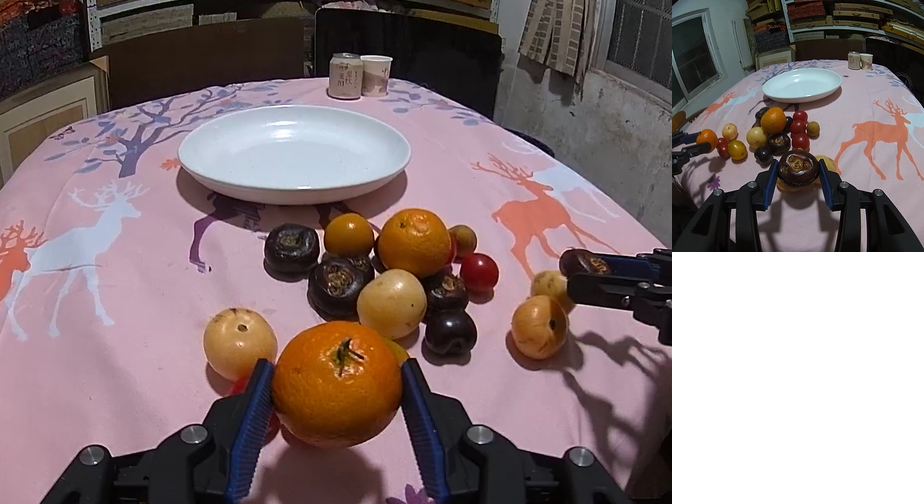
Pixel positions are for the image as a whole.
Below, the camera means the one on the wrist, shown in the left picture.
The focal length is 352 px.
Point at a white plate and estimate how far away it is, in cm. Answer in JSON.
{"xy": [294, 160], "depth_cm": 38.0}
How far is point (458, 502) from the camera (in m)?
0.059
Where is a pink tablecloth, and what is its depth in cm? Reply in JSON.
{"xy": [73, 374], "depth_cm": 17.0}
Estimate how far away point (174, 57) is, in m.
1.082
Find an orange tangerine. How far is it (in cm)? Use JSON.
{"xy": [339, 383], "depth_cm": 10.2}
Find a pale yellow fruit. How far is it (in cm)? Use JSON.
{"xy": [240, 343], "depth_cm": 17.4}
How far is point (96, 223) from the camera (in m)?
0.288
